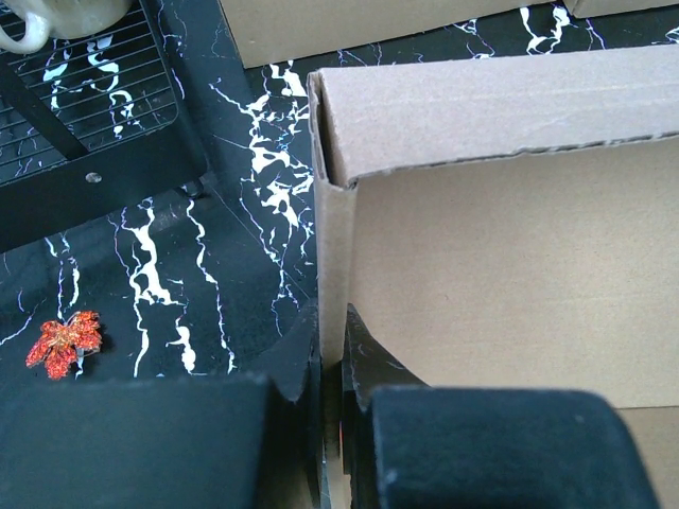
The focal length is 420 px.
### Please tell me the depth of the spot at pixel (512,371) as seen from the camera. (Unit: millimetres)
206mm.

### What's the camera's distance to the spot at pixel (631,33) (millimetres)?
314mm.

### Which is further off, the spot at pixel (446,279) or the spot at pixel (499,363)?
The spot at pixel (499,363).

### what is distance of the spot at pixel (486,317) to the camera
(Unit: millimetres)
183mm.

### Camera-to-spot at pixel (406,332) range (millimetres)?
182mm.

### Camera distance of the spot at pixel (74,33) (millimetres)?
336mm.

